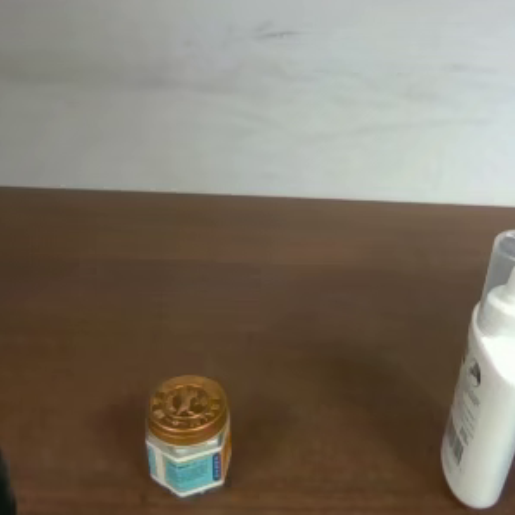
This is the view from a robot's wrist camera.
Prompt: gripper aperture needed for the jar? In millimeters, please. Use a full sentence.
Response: Side to side, the width of the jar is about 40 mm.

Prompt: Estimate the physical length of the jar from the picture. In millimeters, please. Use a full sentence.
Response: The object referred to as the jar is roughly 60 mm long.

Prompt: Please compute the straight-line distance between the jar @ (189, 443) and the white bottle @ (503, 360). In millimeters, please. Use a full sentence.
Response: Going straight from the jar @ (189, 443) to the white bottle @ (503, 360) covers 148 mm.

